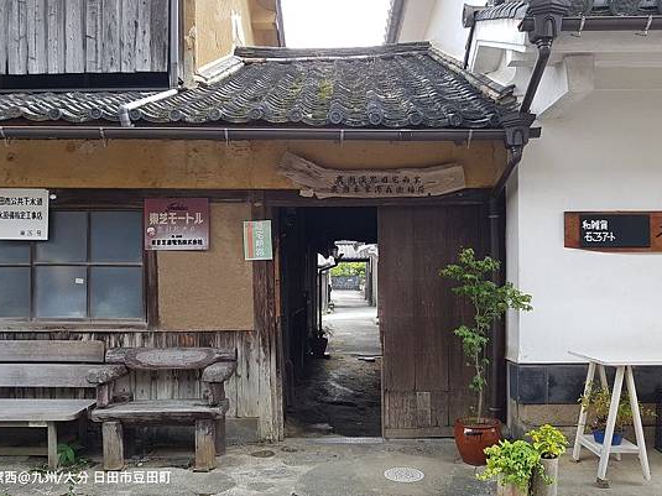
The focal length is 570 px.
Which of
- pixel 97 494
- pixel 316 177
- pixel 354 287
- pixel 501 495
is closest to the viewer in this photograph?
pixel 501 495

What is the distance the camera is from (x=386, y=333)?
21.8ft

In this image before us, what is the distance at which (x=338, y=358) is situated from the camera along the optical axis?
515 inches

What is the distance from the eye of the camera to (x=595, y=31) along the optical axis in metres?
4.28

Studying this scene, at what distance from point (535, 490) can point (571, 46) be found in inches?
134

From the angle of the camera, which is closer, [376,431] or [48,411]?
[48,411]

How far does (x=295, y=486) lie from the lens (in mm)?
5233

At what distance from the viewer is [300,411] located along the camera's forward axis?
26.4 feet

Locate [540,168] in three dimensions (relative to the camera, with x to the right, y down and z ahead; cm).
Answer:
(216, -82, 589)

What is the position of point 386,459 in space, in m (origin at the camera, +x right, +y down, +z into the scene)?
(0.58, 2.19, 5.92)

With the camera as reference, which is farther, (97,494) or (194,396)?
(194,396)

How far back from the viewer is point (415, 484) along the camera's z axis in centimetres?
524

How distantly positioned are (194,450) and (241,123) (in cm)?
345

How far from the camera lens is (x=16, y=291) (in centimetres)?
649

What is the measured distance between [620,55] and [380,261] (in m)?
3.17

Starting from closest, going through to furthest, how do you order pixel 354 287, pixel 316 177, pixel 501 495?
1. pixel 501 495
2. pixel 316 177
3. pixel 354 287

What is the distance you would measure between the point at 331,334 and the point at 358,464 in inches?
470

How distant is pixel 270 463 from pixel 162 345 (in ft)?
5.82

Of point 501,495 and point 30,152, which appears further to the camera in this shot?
point 30,152

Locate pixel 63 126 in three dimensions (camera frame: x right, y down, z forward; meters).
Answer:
(-2.43, -1.10, 5.26)

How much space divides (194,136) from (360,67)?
4191 mm

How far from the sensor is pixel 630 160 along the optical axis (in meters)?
5.87

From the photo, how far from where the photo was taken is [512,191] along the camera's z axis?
6.09 meters
